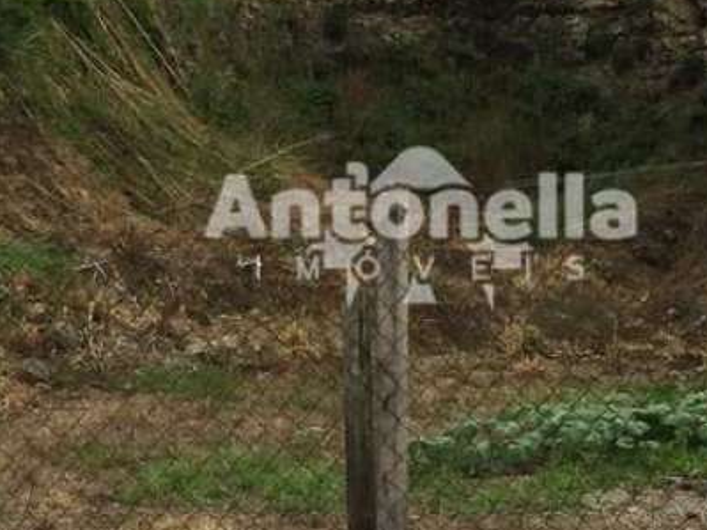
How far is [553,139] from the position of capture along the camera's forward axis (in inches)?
590

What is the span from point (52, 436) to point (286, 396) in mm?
1497

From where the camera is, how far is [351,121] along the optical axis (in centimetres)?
1505

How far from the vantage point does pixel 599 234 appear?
1332 cm

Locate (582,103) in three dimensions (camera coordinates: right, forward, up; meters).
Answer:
(2.52, 15.18, 1.78)

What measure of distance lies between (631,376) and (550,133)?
6351 mm

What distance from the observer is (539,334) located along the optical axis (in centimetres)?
987

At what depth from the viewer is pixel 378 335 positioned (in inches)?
122

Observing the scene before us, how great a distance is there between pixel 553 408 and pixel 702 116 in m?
8.35

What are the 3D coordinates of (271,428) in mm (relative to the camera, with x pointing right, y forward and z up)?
(-472, 8128, -948)

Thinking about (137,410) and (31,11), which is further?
(31,11)

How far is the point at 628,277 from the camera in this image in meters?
12.5

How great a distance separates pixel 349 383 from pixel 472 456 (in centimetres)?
375

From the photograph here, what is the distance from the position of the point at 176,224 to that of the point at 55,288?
1.89m

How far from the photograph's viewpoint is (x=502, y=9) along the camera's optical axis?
1568 cm

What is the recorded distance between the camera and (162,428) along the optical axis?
7977 millimetres

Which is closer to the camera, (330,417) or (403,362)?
(403,362)

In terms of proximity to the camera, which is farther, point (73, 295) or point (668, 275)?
point (668, 275)

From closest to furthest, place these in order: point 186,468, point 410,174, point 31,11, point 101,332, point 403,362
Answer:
point 403,362 < point 186,468 < point 101,332 < point 31,11 < point 410,174

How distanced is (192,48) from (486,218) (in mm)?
3688

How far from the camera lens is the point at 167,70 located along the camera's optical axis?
1399 cm

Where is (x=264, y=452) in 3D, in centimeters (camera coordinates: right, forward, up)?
(-46, 733, -98)

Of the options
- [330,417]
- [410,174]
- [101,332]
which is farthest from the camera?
[410,174]
